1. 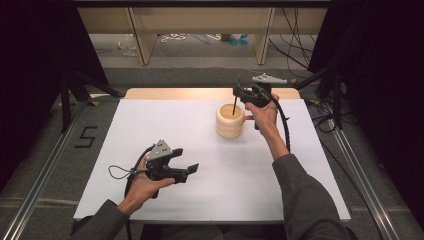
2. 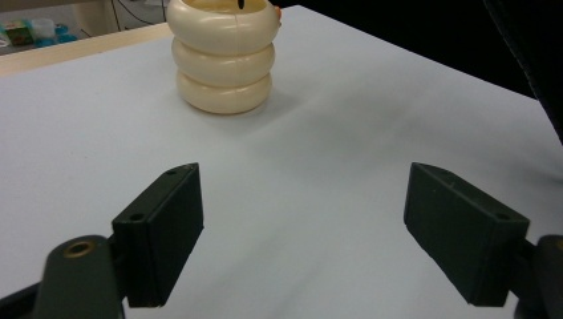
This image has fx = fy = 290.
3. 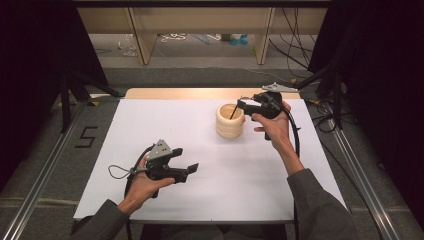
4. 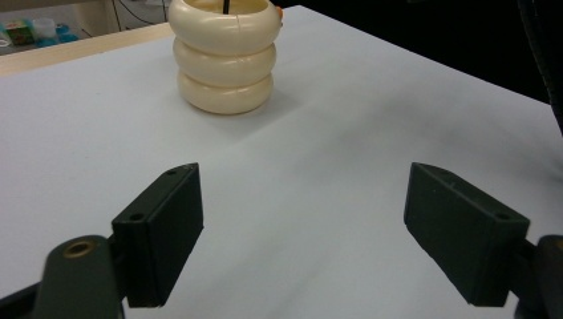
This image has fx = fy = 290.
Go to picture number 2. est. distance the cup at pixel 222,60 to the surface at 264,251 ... 0.167 m
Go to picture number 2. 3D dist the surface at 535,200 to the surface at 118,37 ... 0.568 m
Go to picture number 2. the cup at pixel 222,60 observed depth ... 0.256 m
